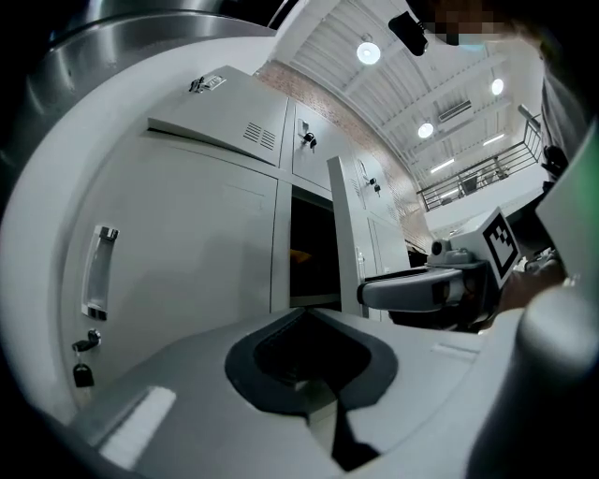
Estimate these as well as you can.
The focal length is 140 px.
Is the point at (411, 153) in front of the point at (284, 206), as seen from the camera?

no

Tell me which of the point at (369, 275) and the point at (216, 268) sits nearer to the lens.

The point at (216, 268) is nearer.

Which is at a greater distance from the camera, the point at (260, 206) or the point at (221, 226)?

It's the point at (260, 206).

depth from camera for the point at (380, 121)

3.388 metres from the camera.

